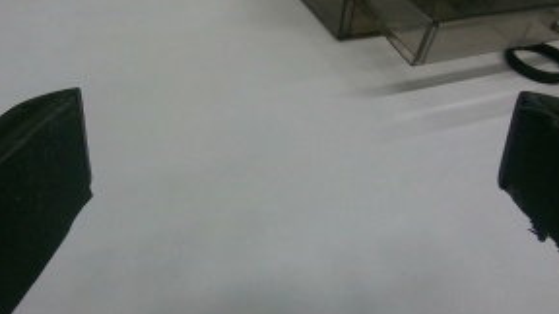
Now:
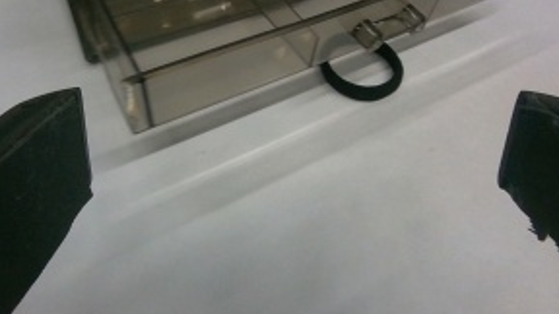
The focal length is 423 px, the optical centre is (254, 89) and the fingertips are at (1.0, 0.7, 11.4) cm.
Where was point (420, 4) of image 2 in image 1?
out of view
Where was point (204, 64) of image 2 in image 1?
[465, 25]
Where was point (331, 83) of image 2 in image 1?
[517, 70]
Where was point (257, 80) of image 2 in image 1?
[482, 48]
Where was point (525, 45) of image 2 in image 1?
out of view
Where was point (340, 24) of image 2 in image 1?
[545, 17]
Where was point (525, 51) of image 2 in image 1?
out of view
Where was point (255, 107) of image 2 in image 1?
[464, 77]
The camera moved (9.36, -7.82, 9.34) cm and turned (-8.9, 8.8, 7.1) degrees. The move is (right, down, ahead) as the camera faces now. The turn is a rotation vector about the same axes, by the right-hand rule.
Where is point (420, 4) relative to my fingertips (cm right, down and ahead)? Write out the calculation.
Same point in image 1: out of view, so can't triangulate
Estimated depth ≈ 20.0 cm
Right of the camera = (x - centre x) × depth / focal length = (420 - 254) × 20.0 / 423 = 7.8 cm
Down from the camera = (y - centre y) × depth / focal length = (4 - 89) × 20.0 / 423 = -4.0 cm
Offset = (right, down, depth) - fingertips = (7.8, -4.0, 20.0) - (1.0, 0.7, 11.4) = (6.8, -4.7, 8.6) cm
Between the fingers? no
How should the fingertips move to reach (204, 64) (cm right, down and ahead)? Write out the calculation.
Same point in image 1: (465, 25)
Lens distortion: small
Without the rotation = (465, 25) rotated by (8.9, -8.8, -7.1) degrees = (383, -60)
Parallax in x = 383 - 204 = 179 px
Pixels from centre = 383 - 254 = 129 px
Depth = (focal length × move right - pixels from centre × move ahead) / parallax = (423 × 9.36 - 129 × 9.34) / 179 = (3959.28 - 1204.86) / 179 = 2754.42 / 179 = 15.4 cm
Right of the camera = (x - centre x) × depth / focal length = (204 - 254) × 15.4 / 423 = -1.8 cm
Down from the camera = (y - centre y) × depth / focal length = (64 - 89) × 15.4 / 423 = -0.9 cm
Offset = (right, down, depth) - fingertips = (-1.8, -0.9, 15.4) - (1.0, 0.7, 11.4) = (-2.8, -1.6, 4.0) cm
Between the fingers? no
